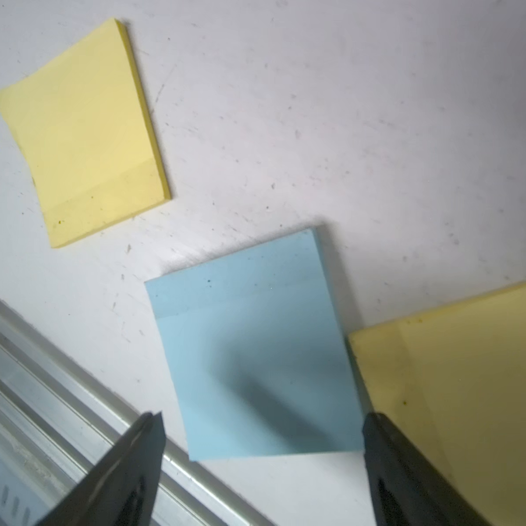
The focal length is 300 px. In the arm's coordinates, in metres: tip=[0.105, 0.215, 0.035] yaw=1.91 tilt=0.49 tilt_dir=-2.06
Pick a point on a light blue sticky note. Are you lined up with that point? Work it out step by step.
Light blue sticky note: at (253, 347)
Where the gripper would land: (277, 393)
Error right in the picture ≈ -0.010 m
Error up in the picture ≈ 0.016 m
Picture right, in the arm's axes = (cos(yaw), sin(yaw)) = (cos(1.91), sin(1.91)) = (-0.333, 0.943)
Picture up, in the arm's axes = (-sin(yaw), cos(yaw)) = (-0.943, -0.333)
Move = error right · picture right + error up · picture up = -0.010 · (-0.333, 0.943) + 0.016 · (-0.943, -0.333) = (-0.012, -0.015) m
Target = tip + move = (0.105, 0.215) + (-0.012, -0.015) = (0.093, 0.200) m
Length of the move = √((-0.012)² + (-0.015)²) = 0.019 m
Lined up (within 0.02 m)? 0.019 < 0.02, so yes
